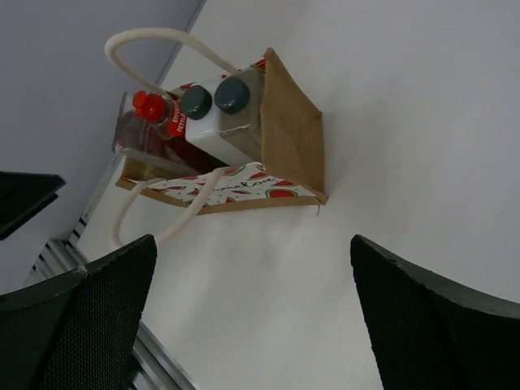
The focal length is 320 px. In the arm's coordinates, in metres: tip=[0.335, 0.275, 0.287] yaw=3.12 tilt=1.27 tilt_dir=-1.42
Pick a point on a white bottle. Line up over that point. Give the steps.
White bottle: pixel (197, 105)
Going straight down, the gripper lands at: (364, 284)
Error right in the image ≈ -0.114 m
Error up in the image ≈ 0.171 m
Image right, in the arm's axes = (cos(yaw), sin(yaw)) = (cos(3.12), sin(3.12)) = (-1.000, 0.022)
Image up, in the arm's axes = (-sin(yaw), cos(yaw)) = (-0.022, -1.000)
Move = error right × image right + error up × image up = -0.114 × (-1.000, 0.022) + 0.171 × (-0.022, -1.000) = (0.110, -0.174) m
Target = tip + move = (0.335, 0.275) + (0.110, -0.174) = (0.445, 0.101) m
Distance to move = √(0.110² + (-0.174)²) = 0.206 m
Lined up before the move (within 0.02 m)? 0.206 ≥ 0.02, so no
